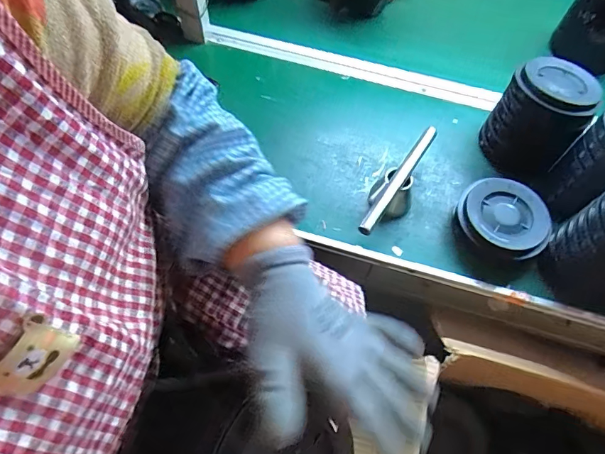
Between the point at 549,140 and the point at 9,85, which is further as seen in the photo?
the point at 549,140

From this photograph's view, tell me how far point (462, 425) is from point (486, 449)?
0.040m

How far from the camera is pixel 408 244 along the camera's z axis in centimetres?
57.6

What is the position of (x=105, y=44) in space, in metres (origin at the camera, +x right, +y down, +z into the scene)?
(-0.132, -0.123, 0.279)

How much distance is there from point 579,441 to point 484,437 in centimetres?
13.4

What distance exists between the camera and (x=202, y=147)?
0.329 m

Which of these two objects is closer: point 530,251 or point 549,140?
point 530,251

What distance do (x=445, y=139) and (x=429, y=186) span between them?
0.108 m

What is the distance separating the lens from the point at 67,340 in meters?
0.218

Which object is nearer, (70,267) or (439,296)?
(70,267)

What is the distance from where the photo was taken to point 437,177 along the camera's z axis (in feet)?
2.072

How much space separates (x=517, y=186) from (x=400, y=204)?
161 mm

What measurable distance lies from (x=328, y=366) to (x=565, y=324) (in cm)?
51.5

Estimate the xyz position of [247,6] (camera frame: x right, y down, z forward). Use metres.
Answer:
(-0.115, -0.465, 0.862)

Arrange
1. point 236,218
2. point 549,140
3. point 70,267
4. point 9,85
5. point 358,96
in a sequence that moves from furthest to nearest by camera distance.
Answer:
1. point 358,96
2. point 549,140
3. point 236,218
4. point 70,267
5. point 9,85

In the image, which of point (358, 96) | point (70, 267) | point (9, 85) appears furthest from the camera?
point (358, 96)

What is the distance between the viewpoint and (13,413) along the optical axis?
0.212 metres

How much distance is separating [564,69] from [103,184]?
0.630 metres

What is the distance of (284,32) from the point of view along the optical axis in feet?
2.890

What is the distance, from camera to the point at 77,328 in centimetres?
22.6

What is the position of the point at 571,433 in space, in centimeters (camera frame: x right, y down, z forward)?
(38.3, 29.3, 59.5)

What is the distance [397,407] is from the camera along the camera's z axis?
30.1 cm

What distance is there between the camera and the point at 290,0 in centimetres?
84.8
